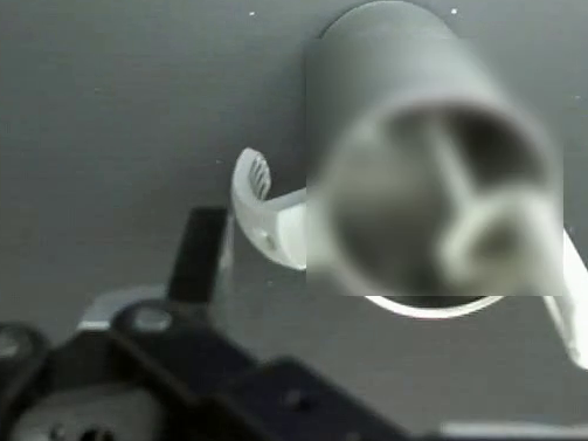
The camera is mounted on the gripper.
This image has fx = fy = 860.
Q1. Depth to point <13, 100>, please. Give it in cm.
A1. 53.0

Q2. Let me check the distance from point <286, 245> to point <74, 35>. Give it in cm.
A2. 26.2

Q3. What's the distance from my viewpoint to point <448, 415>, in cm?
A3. 60.6

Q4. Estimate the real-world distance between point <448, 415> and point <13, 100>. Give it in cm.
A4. 35.8

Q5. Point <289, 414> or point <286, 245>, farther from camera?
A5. point <286, 245>

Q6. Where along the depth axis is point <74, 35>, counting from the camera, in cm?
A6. 51.4

